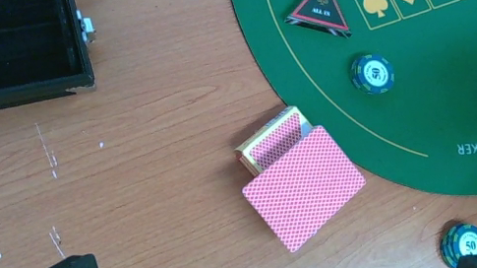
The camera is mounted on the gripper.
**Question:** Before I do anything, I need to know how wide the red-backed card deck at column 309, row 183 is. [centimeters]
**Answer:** ~8.9 cm

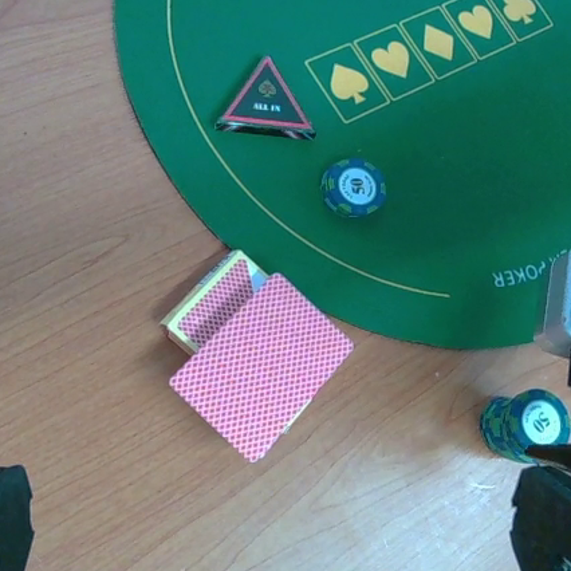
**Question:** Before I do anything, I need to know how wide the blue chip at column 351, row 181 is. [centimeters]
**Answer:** ~4.3 cm

